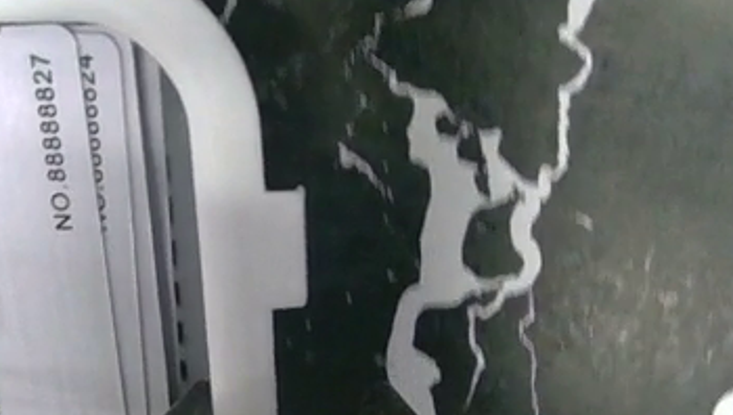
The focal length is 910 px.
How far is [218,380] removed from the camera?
118 mm

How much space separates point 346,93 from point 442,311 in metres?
0.039

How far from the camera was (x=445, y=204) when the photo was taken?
0.146m

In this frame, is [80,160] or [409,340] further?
[409,340]

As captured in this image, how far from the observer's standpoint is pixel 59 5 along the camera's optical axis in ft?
0.370

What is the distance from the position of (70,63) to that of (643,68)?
83 millimetres

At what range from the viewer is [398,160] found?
0.145m

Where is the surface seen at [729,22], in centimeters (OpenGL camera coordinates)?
(5.1, 2.6, -13.5)

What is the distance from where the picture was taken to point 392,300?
152 millimetres

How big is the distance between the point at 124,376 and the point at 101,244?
2.3 cm

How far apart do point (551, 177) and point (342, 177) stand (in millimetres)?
33

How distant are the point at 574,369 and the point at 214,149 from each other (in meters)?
0.074

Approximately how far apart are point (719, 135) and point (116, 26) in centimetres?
8.8

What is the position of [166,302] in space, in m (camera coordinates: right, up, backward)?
(-0.031, -0.015, -0.140)

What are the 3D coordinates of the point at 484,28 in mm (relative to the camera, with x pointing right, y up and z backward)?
(17, 26, -139)

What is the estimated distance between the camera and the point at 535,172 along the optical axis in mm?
144

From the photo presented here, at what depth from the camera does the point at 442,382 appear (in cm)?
15.5

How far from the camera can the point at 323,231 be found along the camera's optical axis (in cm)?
14.9

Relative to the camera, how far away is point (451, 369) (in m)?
0.154
